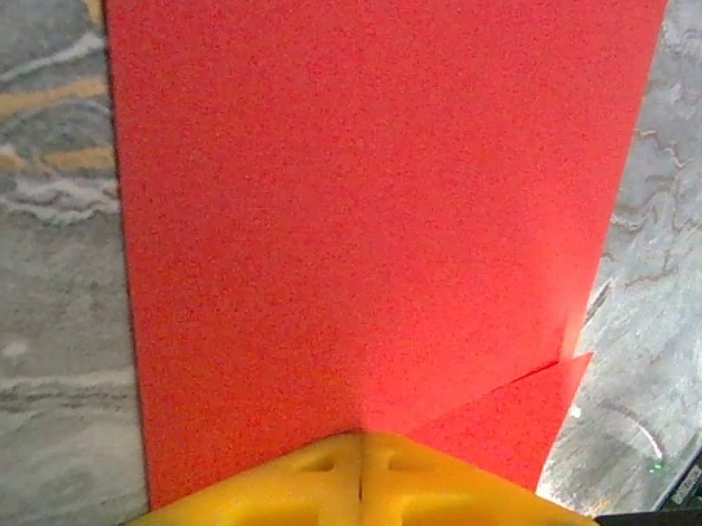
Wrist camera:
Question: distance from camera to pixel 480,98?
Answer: Looks like 3.3 inches.

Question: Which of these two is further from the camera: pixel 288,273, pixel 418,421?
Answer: Looks like pixel 418,421.

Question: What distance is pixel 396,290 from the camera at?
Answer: Around 3.4 inches.

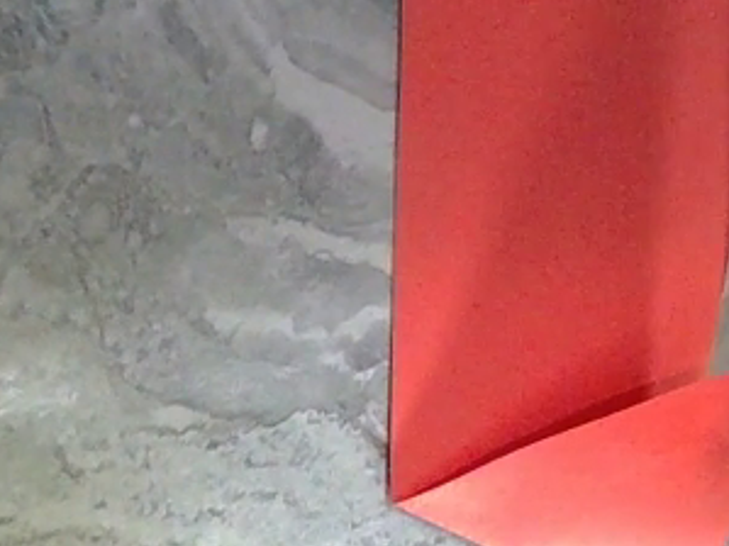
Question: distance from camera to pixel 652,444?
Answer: Looks like 7.7 inches.

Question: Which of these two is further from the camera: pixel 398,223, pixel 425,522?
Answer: Looks like pixel 425,522.

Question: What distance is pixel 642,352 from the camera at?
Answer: Around 7.4 inches.

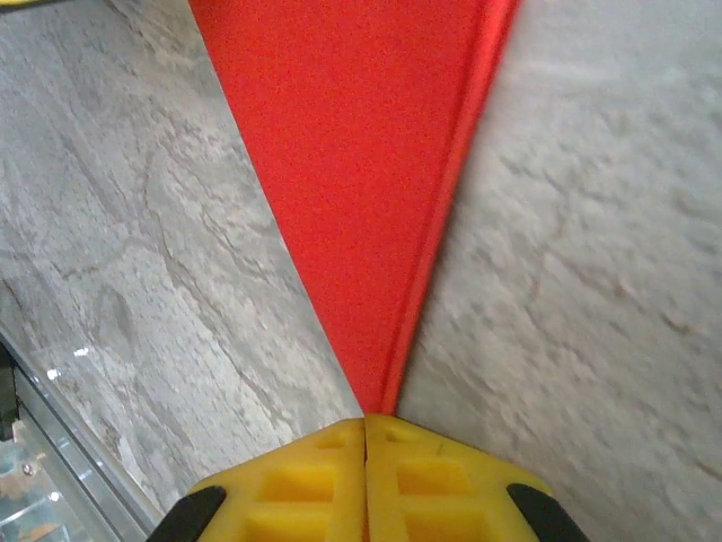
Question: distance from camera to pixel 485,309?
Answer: Looks like 2.9 inches.

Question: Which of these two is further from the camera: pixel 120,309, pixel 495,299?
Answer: Looks like pixel 120,309.

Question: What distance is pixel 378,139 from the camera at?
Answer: Around 3.0 inches.

